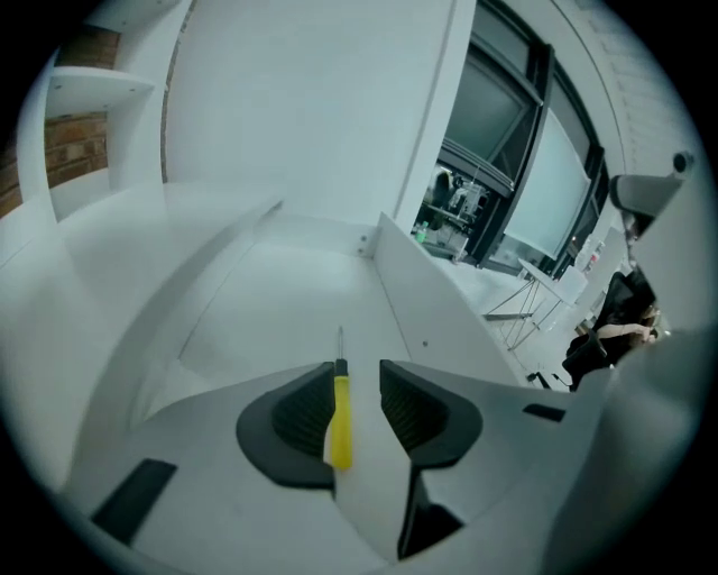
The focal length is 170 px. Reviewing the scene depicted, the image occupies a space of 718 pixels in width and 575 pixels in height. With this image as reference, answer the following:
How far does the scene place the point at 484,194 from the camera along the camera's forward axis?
106.6 centimetres

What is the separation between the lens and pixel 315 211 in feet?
2.074

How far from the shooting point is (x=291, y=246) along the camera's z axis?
0.361 metres

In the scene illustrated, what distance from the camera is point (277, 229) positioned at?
335mm

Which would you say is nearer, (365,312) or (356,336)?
(356,336)

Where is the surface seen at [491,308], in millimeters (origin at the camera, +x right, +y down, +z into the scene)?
(1090, 203, 1160)

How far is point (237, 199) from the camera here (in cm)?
19.1

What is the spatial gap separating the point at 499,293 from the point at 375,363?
4.669 feet

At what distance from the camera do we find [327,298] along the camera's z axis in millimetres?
262

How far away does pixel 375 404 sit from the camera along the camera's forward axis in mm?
150

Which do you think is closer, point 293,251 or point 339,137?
point 293,251

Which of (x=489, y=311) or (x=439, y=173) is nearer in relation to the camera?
(x=439, y=173)

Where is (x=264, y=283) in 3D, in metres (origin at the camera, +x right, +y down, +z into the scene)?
(-0.151, 0.000, 0.252)

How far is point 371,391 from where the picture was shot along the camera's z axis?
162 millimetres

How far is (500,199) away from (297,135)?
144.3 centimetres

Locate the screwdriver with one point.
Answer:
(339, 421)

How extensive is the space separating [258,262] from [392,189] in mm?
573

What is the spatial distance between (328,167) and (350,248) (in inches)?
15.08
